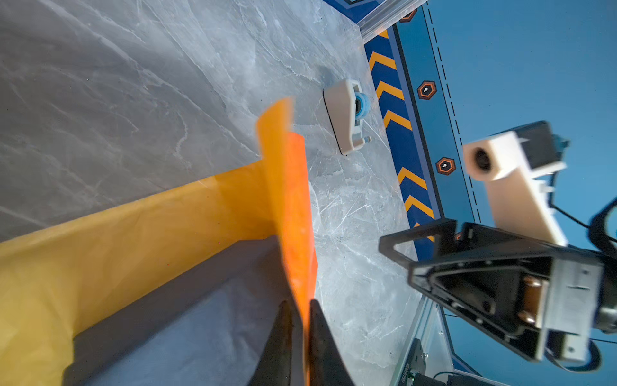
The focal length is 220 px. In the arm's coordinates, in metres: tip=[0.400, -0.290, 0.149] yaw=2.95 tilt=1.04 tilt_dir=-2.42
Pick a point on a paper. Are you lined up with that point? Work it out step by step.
Paper: at (133, 234)
Spot straight below the gripper: (232, 299)
Error right in the picture ≈ -0.042 m
Error up in the picture ≈ 0.040 m
Picture right, in the arm's axes = (cos(yaw), sin(yaw)) = (cos(2.95), sin(2.95)) = (-0.982, 0.190)
Picture up, in the arm's axes = (-sin(yaw), cos(yaw)) = (-0.190, -0.982)
Move = error right × picture right + error up × picture up = -0.042 × (-0.982, 0.190) + 0.040 × (-0.190, -0.982) = (0.034, -0.047) m
Target = tip + move = (0.400, -0.290) + (0.034, -0.047) = (0.434, -0.337) m
Length of the move = √(0.034² + (-0.047)²) = 0.058 m
Lined up (within 0.02 m)? 0.058 ≥ 0.02, so no
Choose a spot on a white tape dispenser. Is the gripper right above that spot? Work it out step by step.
White tape dispenser: at (344, 116)
Spot straight below the gripper: (232, 299)
Error right in the picture ≈ 0.217 m
Error up in the picture ≈ 0.243 m
Picture right, in the arm's axes = (cos(yaw), sin(yaw)) = (cos(2.95), sin(2.95)) = (-0.982, 0.190)
Picture up, in the arm's axes = (-sin(yaw), cos(yaw)) = (-0.190, -0.982)
Move = error right × picture right + error up × picture up = 0.217 × (-0.982, 0.190) + 0.243 × (-0.190, -0.982) = (-0.259, -0.197) m
Target = tip + move = (0.400, -0.290) + (-0.259, -0.197) = (0.141, -0.487) m
Length of the move = √((-0.259)² + (-0.197)²) = 0.325 m
Lined up (within 0.02 m)? 0.325 ≥ 0.02, so no
